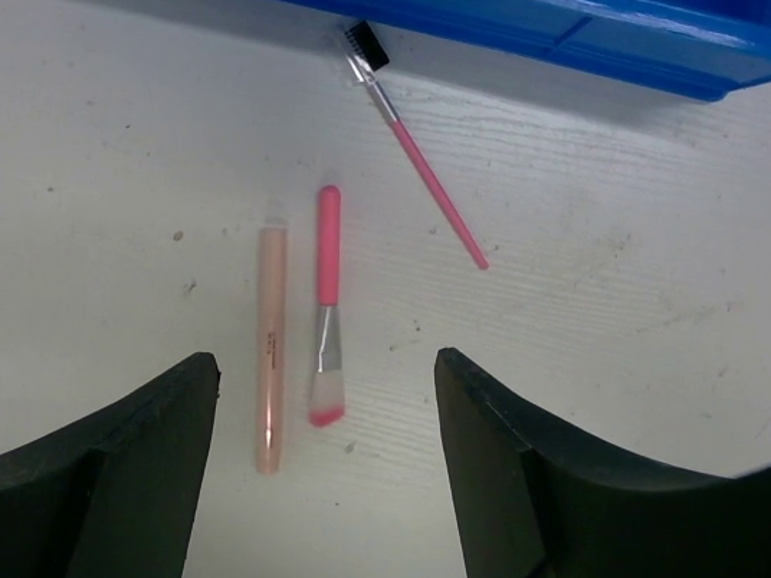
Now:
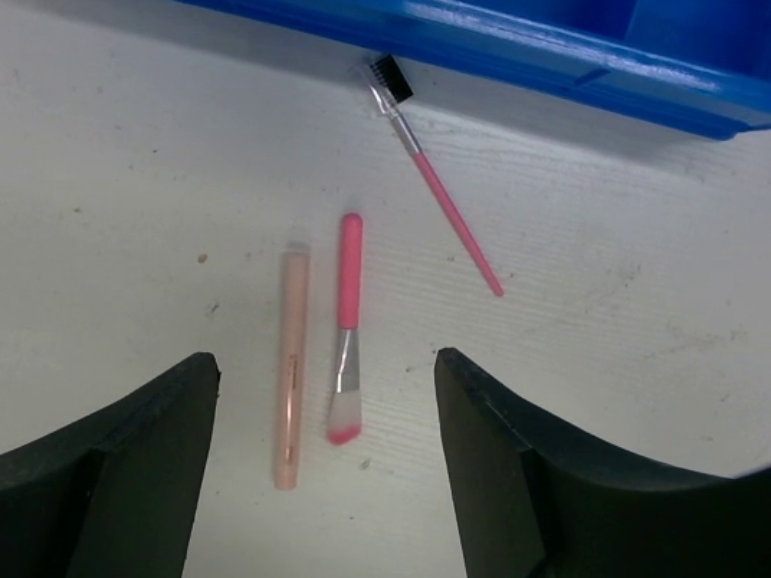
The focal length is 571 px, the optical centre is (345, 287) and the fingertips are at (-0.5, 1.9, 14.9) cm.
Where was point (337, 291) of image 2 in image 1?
[316, 267]
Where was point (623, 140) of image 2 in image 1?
[610, 105]
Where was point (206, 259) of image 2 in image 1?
[182, 237]
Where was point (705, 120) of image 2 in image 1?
[693, 79]
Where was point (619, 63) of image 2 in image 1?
[601, 12]
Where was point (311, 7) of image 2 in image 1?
out of view
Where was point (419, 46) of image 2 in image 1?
[394, 10]
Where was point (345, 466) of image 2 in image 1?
[330, 449]
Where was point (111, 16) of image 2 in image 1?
out of view
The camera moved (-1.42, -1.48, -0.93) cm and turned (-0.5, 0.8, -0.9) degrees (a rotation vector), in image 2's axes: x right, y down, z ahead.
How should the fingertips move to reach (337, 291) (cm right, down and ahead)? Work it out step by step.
Same point in image 1: (316, 267)
Lens distortion: small
Without the rotation = (316, 267) rotated by (0.5, -0.8, 0.9) degrees = (308, 261)
Parallax in y = 261 − 291 = -30 px
Pixels from centre = 261 − 287 = -26 px
Depth = (focal length × move down − pixels from centre × move ahead) / parallax = (571 × (-1.48) − (-26) × (-0.93)) / (-30) = (-845.08 − 24.18) / (-30) = -869.26 / (-30) = 29.0 cm
Right of the camera = (x − centre x) × depth / focal length = (337 − 345) × 29.0 / 571 = -0.4 cm
Down from the camera = (y − centre y) × depth / focal length = (291 − 287) × 29.0 / 571 = 0.2 cm
Offset = (right, down, depth) − fingertips = (-0.4, 0.2, 29.0) − (-0.5, 1.9, 14.9) = (0.1, -1.7, 14.1) cm
Between the fingers? no
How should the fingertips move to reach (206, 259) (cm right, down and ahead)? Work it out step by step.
Same point in image 1: (182, 237)
Lens distortion: small
Without the rotation = (182, 237) rotated by (0.5, -0.8, 0.9) degrees = (174, 229)
Parallax in x = 174 − 206 = -32 px
Pixels from centre = 174 − 345 = -171 px
Depth = (focal length × move right − pixels from centre × move ahead) / parallax = (571 × (-1.42) − (-171) × (-0.93)) / (-32) = (-810.82 − 159.03) / (-32) = -969.85 / (-32) = 30.3 cm
Right of the camera = (x − centre x) × depth / focal length = (206 − 345) × 30.3 / 571 = -7.4 cm
Down from the camera = (y − centre y) × depth / focal length = (259 − 287) × 30.3 / 571 = -1.5 cm
Offset = (right, down, depth) − fingertips = (-7.4, -1.5, 30.3) − (-0.5, 1.9, 14.9) = (-6.9, -3.4, 15.4) cm
Between the fingers? no
